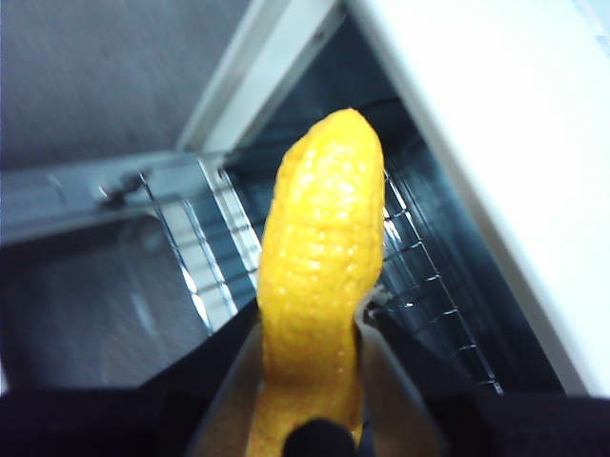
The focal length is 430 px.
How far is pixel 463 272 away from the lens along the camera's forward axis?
1.204 ft

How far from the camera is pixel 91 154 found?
27.1 centimetres

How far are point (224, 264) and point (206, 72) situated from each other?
0.17 metres

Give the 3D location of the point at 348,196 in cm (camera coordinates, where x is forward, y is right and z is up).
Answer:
(10.9, 0.9, 0.8)

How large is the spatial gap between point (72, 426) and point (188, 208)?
0.24m

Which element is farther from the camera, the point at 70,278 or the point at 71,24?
the point at 71,24

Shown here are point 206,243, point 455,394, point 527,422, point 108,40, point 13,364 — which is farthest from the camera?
point 108,40

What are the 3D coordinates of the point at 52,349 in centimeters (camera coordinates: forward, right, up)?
(22.1, -13.3, -6.3)

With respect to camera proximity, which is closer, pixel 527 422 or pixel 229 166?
pixel 527 422

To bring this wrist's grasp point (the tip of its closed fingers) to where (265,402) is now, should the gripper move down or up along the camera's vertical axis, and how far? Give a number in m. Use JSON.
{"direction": "down", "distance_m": 0.021}

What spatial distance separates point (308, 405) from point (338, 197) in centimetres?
5.5

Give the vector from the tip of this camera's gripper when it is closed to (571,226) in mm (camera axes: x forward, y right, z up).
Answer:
(7, 85, 26)

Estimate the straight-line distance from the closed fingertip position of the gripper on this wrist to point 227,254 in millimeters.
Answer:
166

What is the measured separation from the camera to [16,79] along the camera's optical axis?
0.869 feet

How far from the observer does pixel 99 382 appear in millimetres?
227

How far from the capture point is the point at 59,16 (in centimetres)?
29.9

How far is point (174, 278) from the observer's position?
27.0 cm

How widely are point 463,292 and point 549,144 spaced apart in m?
0.23

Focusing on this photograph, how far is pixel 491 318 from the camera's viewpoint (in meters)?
0.35

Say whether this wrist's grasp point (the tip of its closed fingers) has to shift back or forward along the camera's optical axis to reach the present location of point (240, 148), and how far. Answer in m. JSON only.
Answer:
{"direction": "forward", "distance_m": 0.115}

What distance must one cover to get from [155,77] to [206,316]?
183mm

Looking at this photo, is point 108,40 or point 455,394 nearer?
point 455,394

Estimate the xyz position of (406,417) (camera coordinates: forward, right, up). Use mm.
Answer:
(87, 19, -38)

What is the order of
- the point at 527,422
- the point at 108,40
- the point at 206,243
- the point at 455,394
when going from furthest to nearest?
1. the point at 108,40
2. the point at 206,243
3. the point at 455,394
4. the point at 527,422

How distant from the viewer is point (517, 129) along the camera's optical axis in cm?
14.7

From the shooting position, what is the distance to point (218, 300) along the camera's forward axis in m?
0.28

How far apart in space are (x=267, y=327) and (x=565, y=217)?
103 mm
